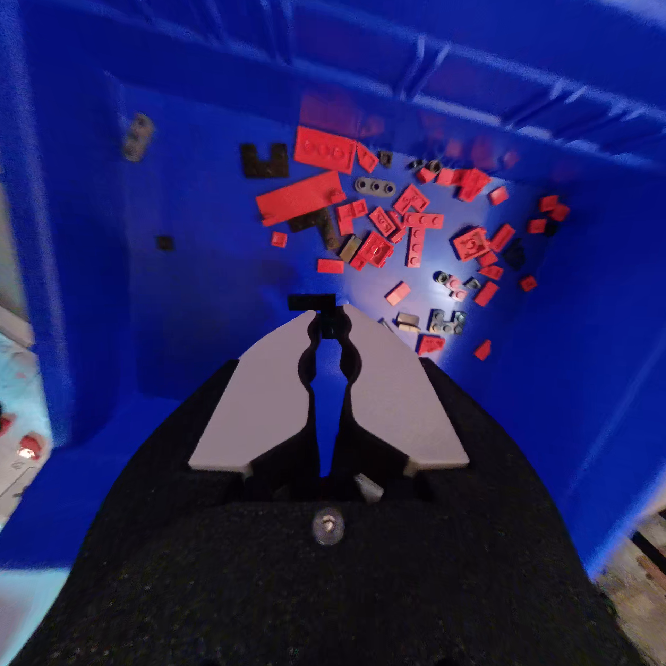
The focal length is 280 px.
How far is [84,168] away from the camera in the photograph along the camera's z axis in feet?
0.420

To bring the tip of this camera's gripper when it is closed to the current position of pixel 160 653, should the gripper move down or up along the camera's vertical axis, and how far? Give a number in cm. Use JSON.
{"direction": "down", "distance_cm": 5.2}

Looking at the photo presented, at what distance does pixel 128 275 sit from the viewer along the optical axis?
0.556ft

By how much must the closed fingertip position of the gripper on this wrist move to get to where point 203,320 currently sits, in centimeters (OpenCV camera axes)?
(-8.4, 0.2, 4.0)

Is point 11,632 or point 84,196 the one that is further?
point 11,632

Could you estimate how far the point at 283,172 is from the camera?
154 mm

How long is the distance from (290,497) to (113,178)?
20.0 cm

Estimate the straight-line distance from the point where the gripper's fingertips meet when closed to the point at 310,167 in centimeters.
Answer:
8.5

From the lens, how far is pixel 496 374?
0.214 metres

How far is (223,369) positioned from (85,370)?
4.51 inches

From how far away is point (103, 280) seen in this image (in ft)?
0.497

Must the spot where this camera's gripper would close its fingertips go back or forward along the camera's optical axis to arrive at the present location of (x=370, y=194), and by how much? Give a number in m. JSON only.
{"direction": "forward", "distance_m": 0.020}

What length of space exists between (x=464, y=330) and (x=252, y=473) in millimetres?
185

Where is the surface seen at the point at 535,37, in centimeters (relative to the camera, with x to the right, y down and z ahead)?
(5.4, -7.8, 7.4)

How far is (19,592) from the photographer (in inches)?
11.37

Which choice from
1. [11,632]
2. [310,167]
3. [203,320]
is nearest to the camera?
[310,167]

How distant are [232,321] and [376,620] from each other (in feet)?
0.559

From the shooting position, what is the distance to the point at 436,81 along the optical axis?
99 mm

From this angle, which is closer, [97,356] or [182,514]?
[182,514]

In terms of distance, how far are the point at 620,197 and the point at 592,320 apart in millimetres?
67

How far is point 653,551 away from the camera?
3.836ft

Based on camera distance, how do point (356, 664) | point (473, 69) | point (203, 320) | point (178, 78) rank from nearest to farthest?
point (356, 664) < point (473, 69) < point (178, 78) < point (203, 320)

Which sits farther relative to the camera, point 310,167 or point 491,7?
point 310,167

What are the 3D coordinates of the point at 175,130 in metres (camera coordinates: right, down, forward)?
(-0.082, -0.105, 0.146)

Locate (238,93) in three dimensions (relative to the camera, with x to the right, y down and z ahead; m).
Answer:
(-0.043, -0.108, 0.126)

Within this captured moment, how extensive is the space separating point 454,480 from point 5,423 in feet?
1.020

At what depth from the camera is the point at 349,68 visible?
9.9 centimetres
